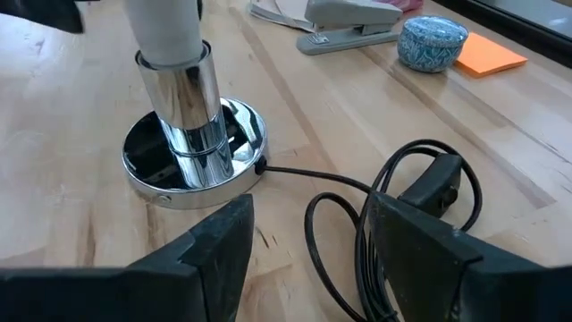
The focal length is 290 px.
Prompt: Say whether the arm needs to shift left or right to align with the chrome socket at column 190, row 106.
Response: Left.

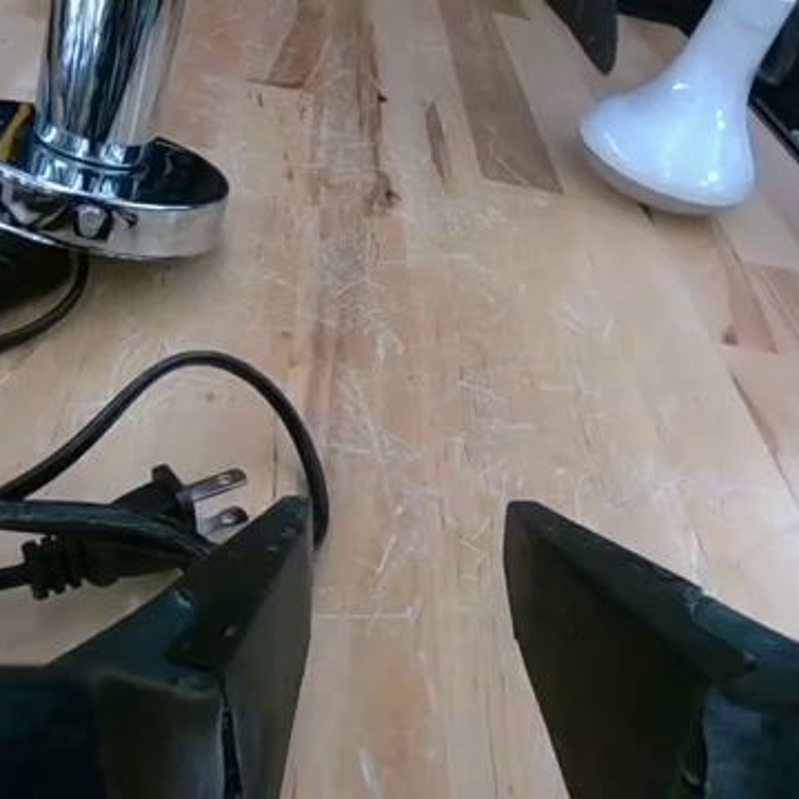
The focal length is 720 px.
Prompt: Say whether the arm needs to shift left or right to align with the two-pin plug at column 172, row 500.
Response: Left.

